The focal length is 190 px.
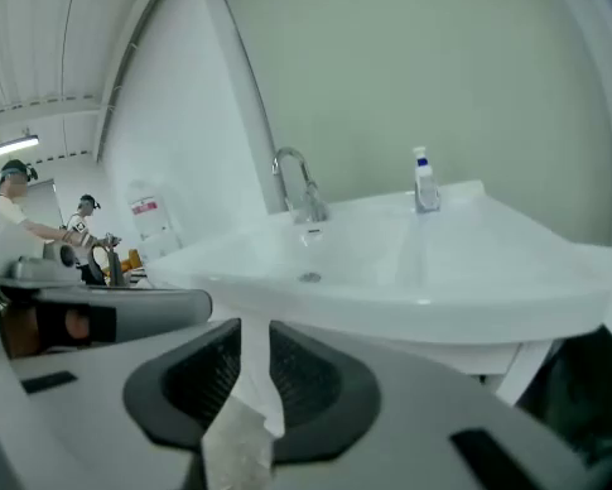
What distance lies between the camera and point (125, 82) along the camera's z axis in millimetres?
1062

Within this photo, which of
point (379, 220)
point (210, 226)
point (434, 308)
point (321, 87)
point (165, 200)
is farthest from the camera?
point (165, 200)

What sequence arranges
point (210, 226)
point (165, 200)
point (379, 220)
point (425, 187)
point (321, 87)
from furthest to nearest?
point (165, 200), point (210, 226), point (321, 87), point (379, 220), point (425, 187)

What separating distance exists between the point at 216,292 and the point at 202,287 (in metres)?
0.056

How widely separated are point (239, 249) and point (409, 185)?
0.706m

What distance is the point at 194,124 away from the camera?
85.5 cm

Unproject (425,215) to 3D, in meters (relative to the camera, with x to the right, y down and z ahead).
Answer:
(0.325, -0.074, 0.489)

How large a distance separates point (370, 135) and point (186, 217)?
4.153 ft

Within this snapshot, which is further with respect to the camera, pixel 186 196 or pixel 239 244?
pixel 186 196

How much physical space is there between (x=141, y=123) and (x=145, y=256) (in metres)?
1.236

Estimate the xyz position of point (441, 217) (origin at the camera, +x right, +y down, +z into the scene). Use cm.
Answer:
(33.4, -6.0, 43.7)

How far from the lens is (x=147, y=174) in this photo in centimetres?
132.4

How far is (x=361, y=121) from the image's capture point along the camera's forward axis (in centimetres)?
68.0

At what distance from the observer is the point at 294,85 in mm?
713

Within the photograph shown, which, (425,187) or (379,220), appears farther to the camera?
(379,220)

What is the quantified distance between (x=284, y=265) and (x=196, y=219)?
2.754 feet

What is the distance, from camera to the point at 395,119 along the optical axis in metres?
0.627

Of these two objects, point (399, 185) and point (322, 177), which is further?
point (322, 177)

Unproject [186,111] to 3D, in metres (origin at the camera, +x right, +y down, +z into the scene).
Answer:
(-0.695, -0.815, 0.847)

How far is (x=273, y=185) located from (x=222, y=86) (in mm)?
567

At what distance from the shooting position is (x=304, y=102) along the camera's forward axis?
73.1 centimetres

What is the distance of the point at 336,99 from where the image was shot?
0.677 metres

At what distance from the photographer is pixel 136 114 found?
1.117 m
